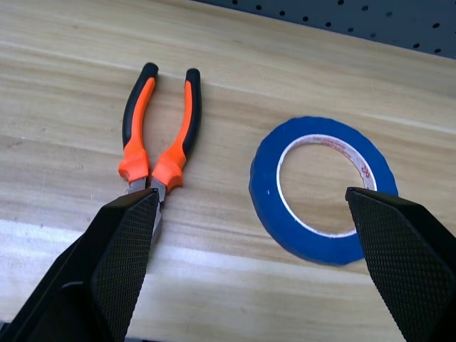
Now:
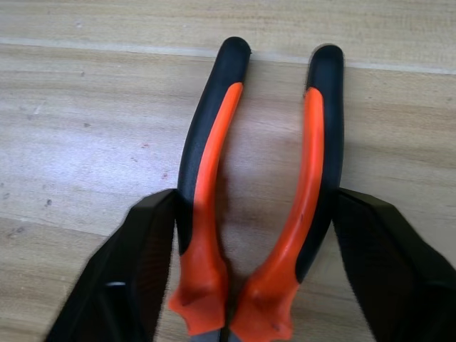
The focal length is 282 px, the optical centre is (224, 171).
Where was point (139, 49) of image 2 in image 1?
[109, 64]
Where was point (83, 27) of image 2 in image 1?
[77, 49]
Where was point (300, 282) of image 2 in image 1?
[184, 159]
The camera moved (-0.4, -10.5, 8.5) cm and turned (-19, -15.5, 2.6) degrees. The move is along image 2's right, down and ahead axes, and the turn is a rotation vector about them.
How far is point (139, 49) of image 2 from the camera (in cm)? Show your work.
Same point in image 1: (109, 64)
Lens distortion: small
Corrected for the turn = (109, 64) rotated by (19, 15.5, -2.6) degrees = (170, -44)
Disparity in y = -44 - 49 = -93 px
Pixels from centre = -44 - 171 = -215 px
Depth = (focal length * move down - pixels from centre * move ahead) / disparity = (282 * (-10.5) - (-215) * 8.5) / (-93) = (-2961 - (-1827.5)) / (-93) = -1133.5 / (-93) = 12.2 cm
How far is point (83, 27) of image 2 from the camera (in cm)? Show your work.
Same point in image 1: (77, 49)
Lens distortion: small
Corrected for the turn = (77, 49) rotated by (19, 15.5, -2.6) degrees = (136, -56)
Disparity in y = -56 - 27 = -83 px
Pixels from centre = -56 - 171 = -227 px
Depth = (focal length * move down - pixels from centre * move ahead) / disparity = (282 * (-10.5) - (-227) * 8.5) / (-83) = (-2961 - (-1929.5)) / (-83) = -1031.5 / (-83) = 12.4 cm
